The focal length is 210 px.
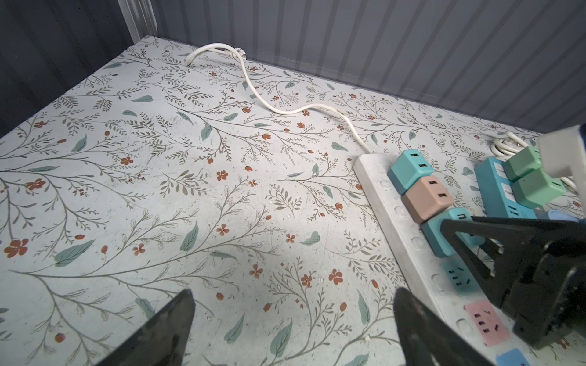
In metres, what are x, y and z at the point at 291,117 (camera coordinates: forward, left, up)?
(0.401, 0.005, 0.119)

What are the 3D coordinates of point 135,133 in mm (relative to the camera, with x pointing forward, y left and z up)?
(313, 240, 71)

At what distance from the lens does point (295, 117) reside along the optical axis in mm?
402

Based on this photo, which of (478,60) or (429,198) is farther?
(478,60)

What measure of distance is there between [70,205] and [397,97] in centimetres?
63.2

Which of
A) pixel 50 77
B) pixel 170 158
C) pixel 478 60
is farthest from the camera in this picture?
pixel 478 60

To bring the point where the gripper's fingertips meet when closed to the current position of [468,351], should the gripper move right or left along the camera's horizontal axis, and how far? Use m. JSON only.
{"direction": "right", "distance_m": 0.053}

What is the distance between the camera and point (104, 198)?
24.9cm

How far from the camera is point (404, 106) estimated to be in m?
0.499

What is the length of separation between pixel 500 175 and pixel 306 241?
0.368 m

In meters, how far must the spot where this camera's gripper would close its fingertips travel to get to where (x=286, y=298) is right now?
0.144

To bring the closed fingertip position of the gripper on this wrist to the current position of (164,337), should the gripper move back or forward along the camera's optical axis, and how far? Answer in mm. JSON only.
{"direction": "back", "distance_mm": 21}

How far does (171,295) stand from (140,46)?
50.2cm

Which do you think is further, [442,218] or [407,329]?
[442,218]

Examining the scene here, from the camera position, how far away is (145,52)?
17.17 inches

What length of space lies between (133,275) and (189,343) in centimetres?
8.6

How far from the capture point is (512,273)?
163mm

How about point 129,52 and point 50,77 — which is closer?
point 50,77

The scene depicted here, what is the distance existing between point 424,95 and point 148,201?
656 millimetres

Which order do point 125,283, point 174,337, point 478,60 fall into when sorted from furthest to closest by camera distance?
point 478,60 → point 125,283 → point 174,337

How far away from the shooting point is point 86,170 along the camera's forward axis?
0.265 m

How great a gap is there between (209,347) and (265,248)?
9.9 centimetres

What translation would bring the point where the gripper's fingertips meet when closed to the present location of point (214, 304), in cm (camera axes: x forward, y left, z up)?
(11.3, 7.9, -6.4)

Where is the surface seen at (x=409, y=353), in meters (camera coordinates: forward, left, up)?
(0.082, -0.047, -0.064)

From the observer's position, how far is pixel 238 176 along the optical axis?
30.0 centimetres

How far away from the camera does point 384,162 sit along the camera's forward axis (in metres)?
0.326

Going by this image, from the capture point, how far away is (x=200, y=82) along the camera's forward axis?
0.413 meters
